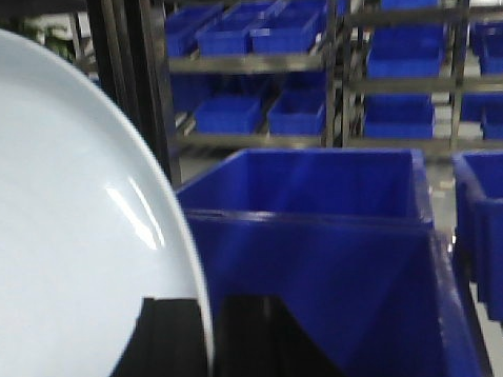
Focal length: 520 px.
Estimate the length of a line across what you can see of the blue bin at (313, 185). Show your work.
Physical size ≈ 34.5 cm
Edges: (189, 182), (427, 188)
Size in the image = √((427 - 189)² + (188 - 182)²) = 238 px
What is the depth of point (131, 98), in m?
0.844
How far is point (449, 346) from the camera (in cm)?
32.8
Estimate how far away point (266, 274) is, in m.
0.592
